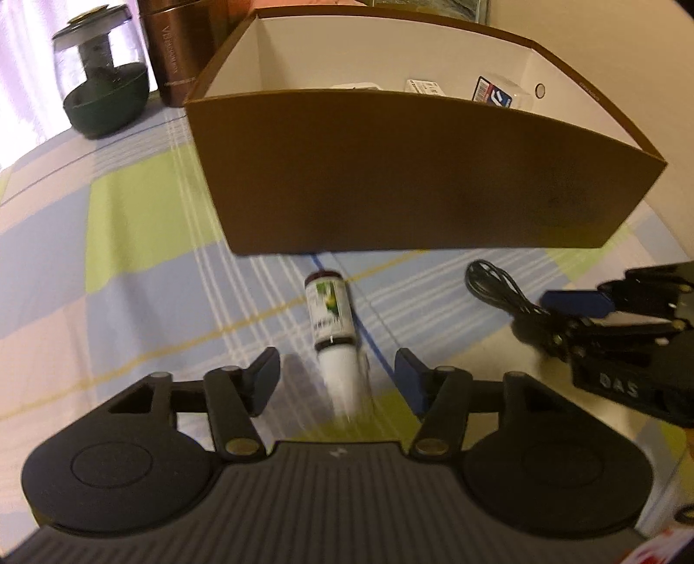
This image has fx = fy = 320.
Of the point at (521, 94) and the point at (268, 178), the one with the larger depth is the point at (521, 94).
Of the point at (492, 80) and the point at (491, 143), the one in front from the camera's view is the point at (491, 143).
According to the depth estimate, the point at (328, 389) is 0.164 metres from the camera.
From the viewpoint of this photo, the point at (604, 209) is 0.190 metres away.
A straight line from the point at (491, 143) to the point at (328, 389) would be 0.155 metres long.
